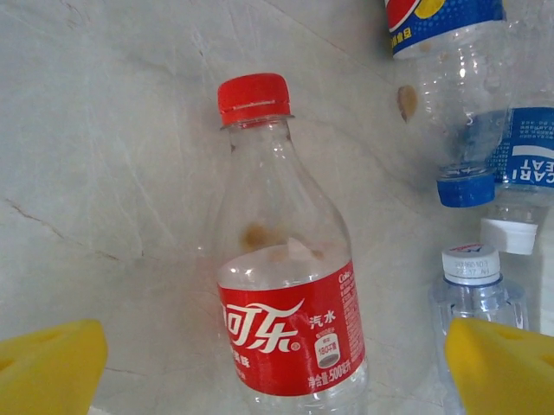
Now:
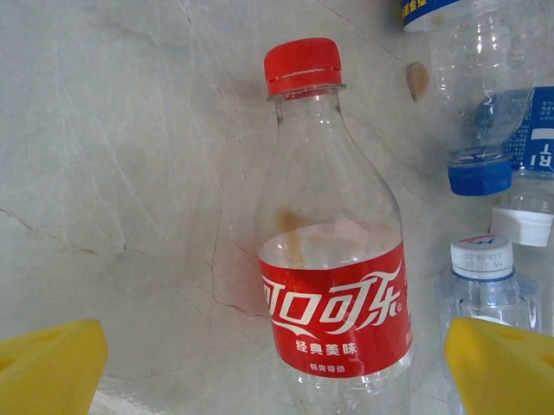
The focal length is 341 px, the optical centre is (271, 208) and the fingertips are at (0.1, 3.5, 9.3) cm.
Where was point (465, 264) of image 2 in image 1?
[455, 271]
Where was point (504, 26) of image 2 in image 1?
[480, 56]
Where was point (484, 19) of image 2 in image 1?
[465, 48]
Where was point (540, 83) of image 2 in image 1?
[518, 105]
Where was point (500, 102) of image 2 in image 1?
[483, 122]
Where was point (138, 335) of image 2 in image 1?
[153, 334]
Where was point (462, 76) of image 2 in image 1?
[446, 99]
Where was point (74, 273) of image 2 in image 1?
[98, 277]
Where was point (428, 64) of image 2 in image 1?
[416, 87]
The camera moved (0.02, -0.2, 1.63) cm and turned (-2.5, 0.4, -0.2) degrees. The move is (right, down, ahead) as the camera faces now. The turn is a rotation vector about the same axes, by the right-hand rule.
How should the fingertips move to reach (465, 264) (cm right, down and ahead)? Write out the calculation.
In image 1: (455, 271)
Lens distortion: small
Corrected for the turn = (455, 271) rotated by (2.5, -0.4, 0.2) degrees = (450, 256)
Parallax in x = 450 - 465 = -15 px
Pixels from centre = 450 - 271 = 179 px
Depth = (focal length × move right - pixels from centre × move ahead) / parallax = (341 × 0.02 - 179 × 1.63) / (-15) = (6.82 - 291.77) / (-15) = -284.95 / (-15) = 19.0 cm
Right of the camera = (x - centre x) × depth / focal length = (465 - 271) × 19.0 / 341 = 10.8 cm
Down from the camera = (y - centre y) × depth / focal length = (264 - 208) × 19.0 / 341 = 3.1 cm
Offset = (right, down, depth) - fingertips = (10.8, 3.1, 19.0) - (0.1, 3.5, 9.3) = (10.7, -0.4, 9.7) cm
If I closed now, would that point be between the fingertips? no
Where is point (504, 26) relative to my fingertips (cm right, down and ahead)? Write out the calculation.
In image 1: (480, 56)
Lens distortion: small
Corrected for the turn = (480, 56) rotated by (2.5, -0.4, 0.2) degrees = (482, 39)
Parallax in x = 482 - 504 = -22 px
Pixels from centre = 482 - 271 = 211 px
Depth = (focal length × move right - pixels from centre × move ahead) / parallax = (341 × 0.02 - 211 × 1.63) / (-22) = (6.82 - 343.93) / (-22) = -337.11 / (-22) = 15.3 cm
Right of the camera ≈ 10.6 cm
Down from the camera ≈ -8.3 cm
Offset = (right, down, depth) - fingertips = (10.6, -8.3, 15.3) - (0.1, 3.5, 9.3) = (10.5, -11.8, 6.0) cm
If I closed now, would that point be between the fingertips? no
